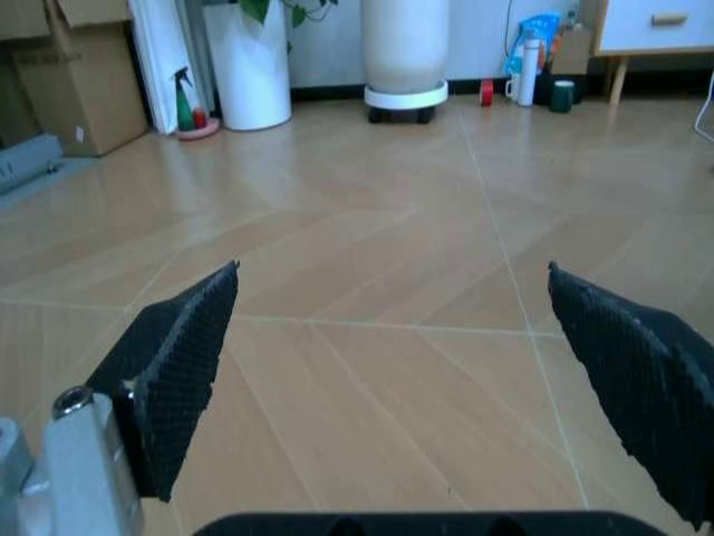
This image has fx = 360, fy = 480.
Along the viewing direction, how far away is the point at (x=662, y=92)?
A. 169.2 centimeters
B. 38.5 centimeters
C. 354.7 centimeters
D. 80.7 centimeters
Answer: A. 169.2 centimeters
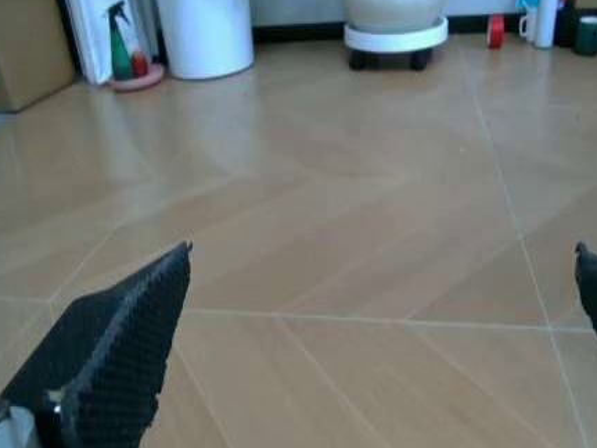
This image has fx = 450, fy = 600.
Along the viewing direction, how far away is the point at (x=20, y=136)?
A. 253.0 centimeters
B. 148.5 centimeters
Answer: B. 148.5 centimeters
